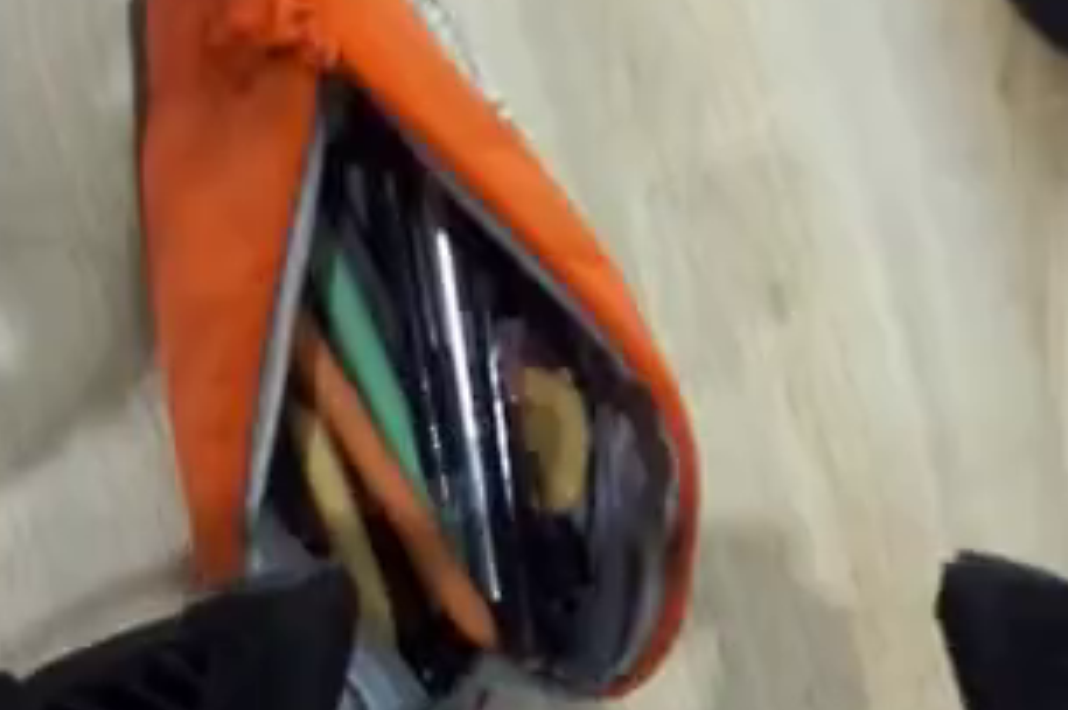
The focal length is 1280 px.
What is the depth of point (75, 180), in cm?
34.7
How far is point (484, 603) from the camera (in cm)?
34.0
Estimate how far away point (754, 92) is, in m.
0.39
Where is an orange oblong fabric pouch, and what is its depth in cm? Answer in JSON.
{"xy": [299, 71], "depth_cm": 26.9}
